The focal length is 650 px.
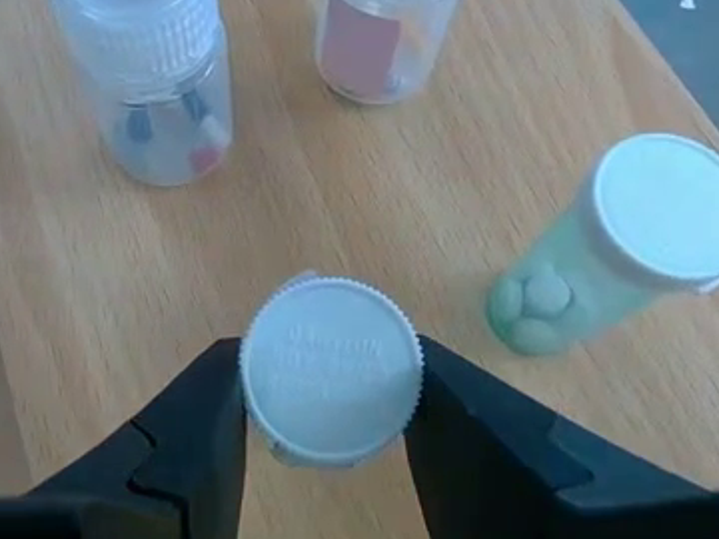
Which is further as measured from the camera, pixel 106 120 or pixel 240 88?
pixel 240 88

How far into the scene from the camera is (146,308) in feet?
0.506

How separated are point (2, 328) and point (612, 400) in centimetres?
14.8

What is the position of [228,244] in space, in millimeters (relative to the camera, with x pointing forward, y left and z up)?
(163, 34, 6)

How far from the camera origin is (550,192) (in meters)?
0.184

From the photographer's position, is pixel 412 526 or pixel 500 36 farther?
pixel 500 36

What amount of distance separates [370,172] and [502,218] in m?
0.037

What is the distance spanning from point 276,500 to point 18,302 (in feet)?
0.257

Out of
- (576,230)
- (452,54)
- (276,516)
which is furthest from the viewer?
(452,54)

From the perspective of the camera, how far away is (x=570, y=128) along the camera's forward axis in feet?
0.627

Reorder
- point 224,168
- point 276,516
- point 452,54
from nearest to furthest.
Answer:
point 276,516 → point 224,168 → point 452,54

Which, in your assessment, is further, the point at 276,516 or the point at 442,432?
the point at 276,516

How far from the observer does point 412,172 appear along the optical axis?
178 mm

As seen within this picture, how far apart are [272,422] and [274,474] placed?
0.064 m

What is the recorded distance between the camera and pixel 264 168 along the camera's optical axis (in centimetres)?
17.2

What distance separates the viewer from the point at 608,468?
0.220ft

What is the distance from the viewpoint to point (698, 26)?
1458 millimetres

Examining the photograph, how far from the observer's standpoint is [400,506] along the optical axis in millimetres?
149

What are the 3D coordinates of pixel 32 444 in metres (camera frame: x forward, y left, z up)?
(0.140, 0.075, -0.040)

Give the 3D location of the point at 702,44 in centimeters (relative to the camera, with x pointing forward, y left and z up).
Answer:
(144.1, -70.6, 47.1)

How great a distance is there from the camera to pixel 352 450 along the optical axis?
90 millimetres

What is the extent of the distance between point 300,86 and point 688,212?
0.108m
